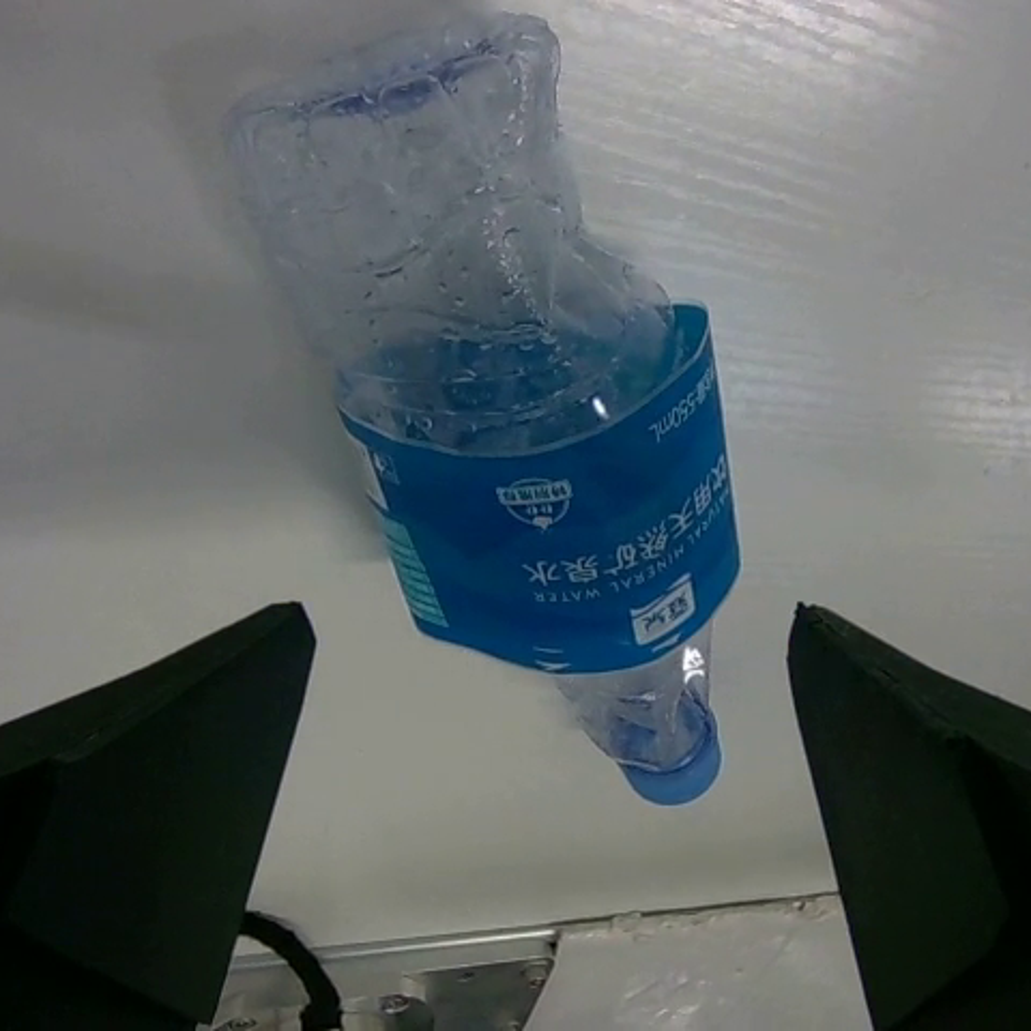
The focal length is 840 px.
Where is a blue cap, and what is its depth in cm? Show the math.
Pixel: (688, 782)
Edges: (640, 794), (720, 748)
Size in pixels = sqrt((720 - 640)^2 + (794 - 748)^2) = 92 px
Actual size ≈ 2.9 cm
Distance = focal length * actual size / size in pixels = 840 * 2.9 / 92 = 26.5 cm
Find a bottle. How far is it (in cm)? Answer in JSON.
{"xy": [492, 342], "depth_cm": 13.4}
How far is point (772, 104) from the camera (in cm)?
17.3
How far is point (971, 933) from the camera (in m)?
0.08
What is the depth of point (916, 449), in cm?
24.3
